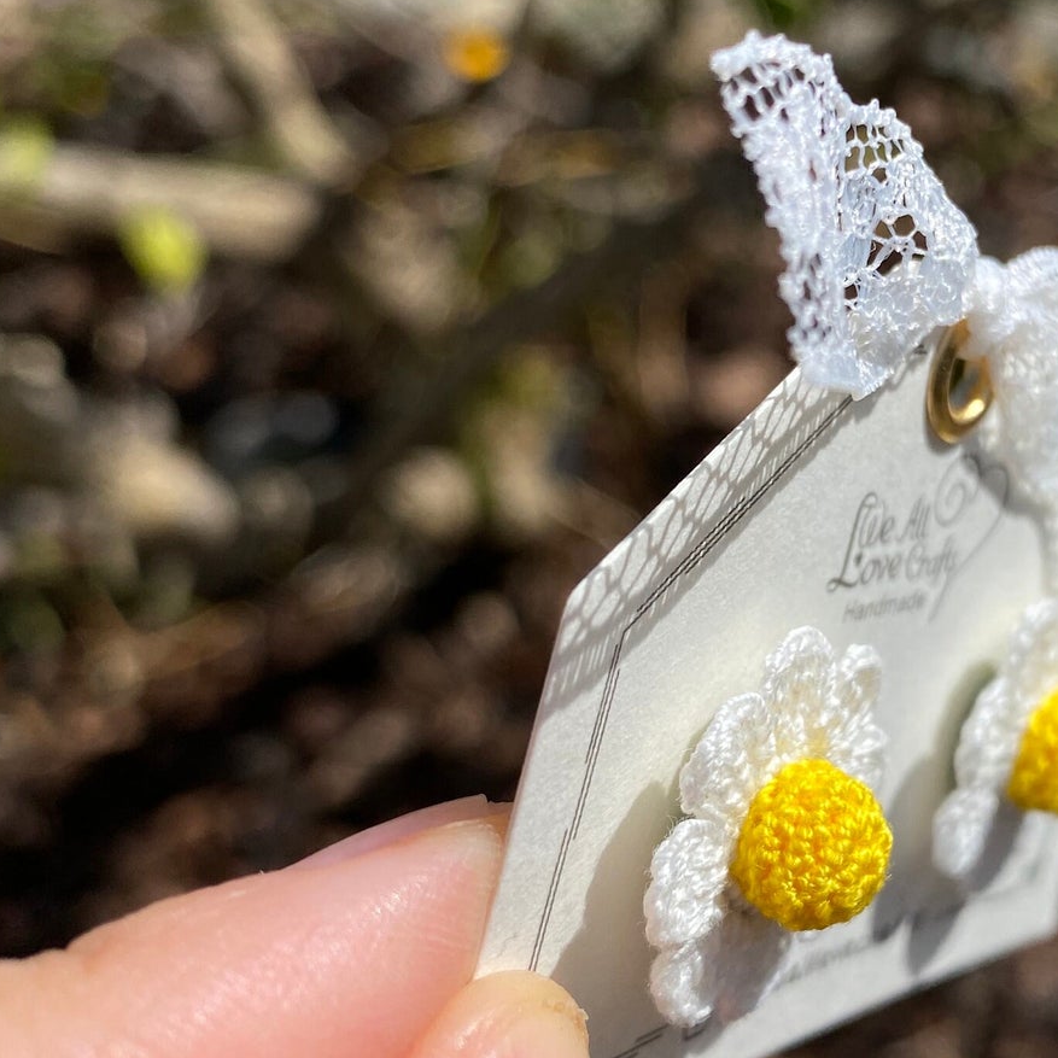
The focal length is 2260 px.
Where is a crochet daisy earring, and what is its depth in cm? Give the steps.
Position in the image: (767, 831)
Edges: (684, 1027), (852, 646)
Span in pixels = √((852 - 684)² + (1027 - 646)²) = 416 px
Physical span ≈ 2.3 cm
Distance = focal length × physical span / span in pixels = 2260 × 2.3 / 416 = 12.5 cm
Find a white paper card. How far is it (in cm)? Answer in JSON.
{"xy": [705, 646], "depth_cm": 12.4}
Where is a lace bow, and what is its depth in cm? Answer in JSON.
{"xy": [1021, 315], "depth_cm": 12.9}
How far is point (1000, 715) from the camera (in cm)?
14.4
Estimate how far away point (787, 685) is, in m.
0.127
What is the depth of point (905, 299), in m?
0.118
